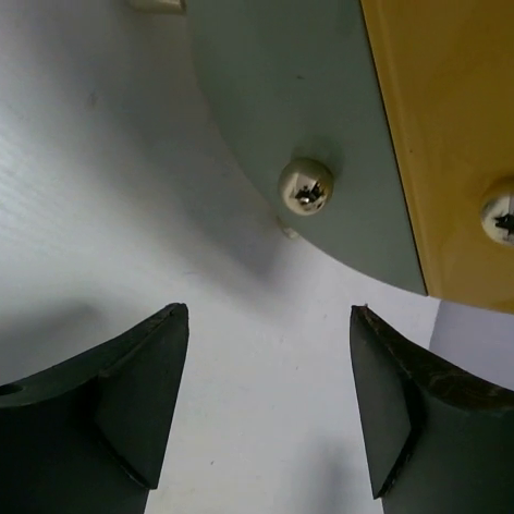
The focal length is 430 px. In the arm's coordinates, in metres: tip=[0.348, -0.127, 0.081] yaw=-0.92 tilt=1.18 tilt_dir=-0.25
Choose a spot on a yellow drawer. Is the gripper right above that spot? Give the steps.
Yellow drawer: at (476, 120)
Spot straight below the gripper: (126, 284)
Offset right in the image ≈ 0.022 m
Offset up in the image ≈ 0.064 m
Image right, in the arm's axes = (cos(yaw), sin(yaw)) = (cos(-0.92), sin(-0.92)) = (0.606, -0.796)
Image up, in the arm's axes = (-sin(yaw), cos(yaw)) = (0.796, 0.606)
Move = offset right × image right + offset up × image up = 0.022 × (0.606, -0.796) + 0.064 × (0.796, 0.606) = (0.064, 0.021) m
Goal = tip + move = (0.348, -0.127) + (0.064, 0.021) = (0.412, -0.106) m
Length of the move = √(0.064² + 0.021²) = 0.067 m
Lined up (within 0.02 m)? 0.067 ≥ 0.02, so no
